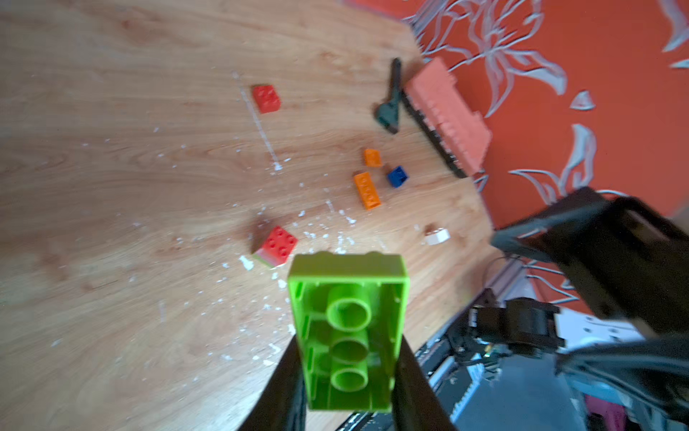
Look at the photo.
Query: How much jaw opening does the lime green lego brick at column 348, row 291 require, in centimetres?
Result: 3.0
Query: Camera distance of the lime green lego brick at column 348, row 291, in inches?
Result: 2.6
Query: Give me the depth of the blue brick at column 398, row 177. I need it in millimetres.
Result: 488
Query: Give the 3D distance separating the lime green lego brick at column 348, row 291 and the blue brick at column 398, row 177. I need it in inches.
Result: 17.4
